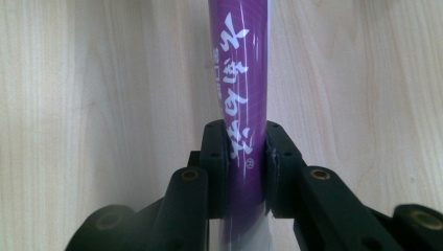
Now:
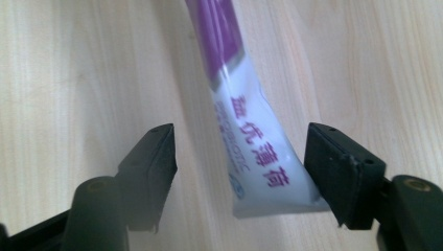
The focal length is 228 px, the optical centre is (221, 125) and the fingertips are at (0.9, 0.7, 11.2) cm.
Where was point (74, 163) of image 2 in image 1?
[84, 195]
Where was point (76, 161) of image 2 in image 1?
[86, 193]
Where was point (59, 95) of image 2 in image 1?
[70, 123]
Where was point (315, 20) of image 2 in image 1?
[333, 52]
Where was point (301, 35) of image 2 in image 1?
[319, 67]
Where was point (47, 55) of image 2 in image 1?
[60, 81]
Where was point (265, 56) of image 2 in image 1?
[282, 89]
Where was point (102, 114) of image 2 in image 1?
[114, 144]
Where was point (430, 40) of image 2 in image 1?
out of view
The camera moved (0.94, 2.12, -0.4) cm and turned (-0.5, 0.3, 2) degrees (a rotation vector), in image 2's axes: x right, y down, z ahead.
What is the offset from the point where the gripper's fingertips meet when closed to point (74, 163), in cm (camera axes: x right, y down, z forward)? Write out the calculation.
In image 1: (84, 195)
Lens distortion: small
Without the rotation = (84, 195) rotated by (0.5, -0.3, -2) degrees = (85, 198)
Parallax in y = 198 − 163 = 35 px
Pixels from centre = 198 − 125 = 73 px
Depth = (focal length × move down − pixels from centre × move ahead) ÷ parallax = (228 × 2.12 − 73 × (-0.4)) ÷ 35 = (483.36 − (-29.2)) ÷ 35 = 512.56 ÷ 35 = 14.6 cm
Right of the camera = (x − centre x) × depth ÷ focal length = (74 − 221) × 14.6 ÷ 228 = -9.4 cm
Down from the camera = (y − centre y) × depth ÷ focal length = (163 − 125) × 14.6 ÷ 228 = 2.4 cm
Offset = (right, down, depth) − fingertips = (-9.4, 2.4, 14.6) − (0.9, 0.7, 11.2) = (-10.3, 1.7, 3.4) cm
Between the fingers? no
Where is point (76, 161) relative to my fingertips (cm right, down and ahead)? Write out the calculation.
In image 1: (86, 193)
Lens distortion: small
Without the rotation = (86, 193) rotated by (0.5, -0.3, -2) degrees = (87, 196)
Parallax in y = 196 − 161 = 35 px
Pixels from centre = 196 − 125 = 71 px
Depth = (focal length × move down − pixels from centre × move ahead) ÷ parallax = (228 × 2.12 − 71 × (-0.4)) ÷ 35 = (483.36 − (-28.4)) ÷ 35 = 511.76 ÷ 35 = 14.6 cm
Right of the camera = (x − centre x) × depth ÷ focal length = (76 − 221) × 14.6 ÷ 228 = -9.3 cm
Down from the camera = (y − centre y) × depth ÷ focal length = (161 − 125) × 14.6 ÷ 228 = 2.3 cm
Offset = (right, down, depth) − fingertips = (-9.3, 2.3, 14.6) − (0.9, 0.7, 11.2) = (-10.2, 1.6, 3.4) cm
Between the fingers? no
